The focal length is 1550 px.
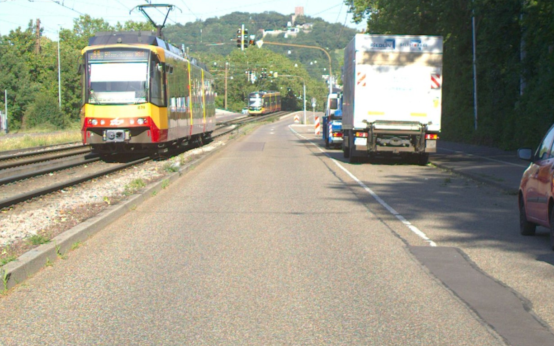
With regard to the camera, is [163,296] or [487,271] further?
[487,271]

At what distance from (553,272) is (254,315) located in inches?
184

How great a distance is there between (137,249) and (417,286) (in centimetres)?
408

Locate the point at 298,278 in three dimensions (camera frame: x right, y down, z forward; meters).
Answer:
(0.20, 0.96, 14.28)

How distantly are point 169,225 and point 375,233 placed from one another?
2795mm

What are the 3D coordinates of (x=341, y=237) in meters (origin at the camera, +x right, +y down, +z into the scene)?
(0.80, 0.79, 19.14)

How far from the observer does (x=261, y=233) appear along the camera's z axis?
19.5m

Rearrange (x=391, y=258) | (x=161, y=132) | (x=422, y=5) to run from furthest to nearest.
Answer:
(x=422, y=5) → (x=161, y=132) → (x=391, y=258)

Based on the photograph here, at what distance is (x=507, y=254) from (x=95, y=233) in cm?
466

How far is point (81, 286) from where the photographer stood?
43.5 feet

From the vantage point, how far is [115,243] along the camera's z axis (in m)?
17.7

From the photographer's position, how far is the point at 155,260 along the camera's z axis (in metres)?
15.7

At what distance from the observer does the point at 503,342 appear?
10425 mm

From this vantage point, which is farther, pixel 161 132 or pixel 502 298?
pixel 161 132

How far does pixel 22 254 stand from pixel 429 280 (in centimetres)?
383

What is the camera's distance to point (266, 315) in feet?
38.1

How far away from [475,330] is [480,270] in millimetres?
4331

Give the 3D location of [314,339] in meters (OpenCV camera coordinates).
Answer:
(0.25, 1.10, 10.37)

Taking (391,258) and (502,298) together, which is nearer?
(502,298)

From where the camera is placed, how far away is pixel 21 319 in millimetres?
11178

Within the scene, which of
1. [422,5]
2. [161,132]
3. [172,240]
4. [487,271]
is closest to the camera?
[487,271]

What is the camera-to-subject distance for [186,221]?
21053 mm

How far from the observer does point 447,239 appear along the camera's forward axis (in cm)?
1922
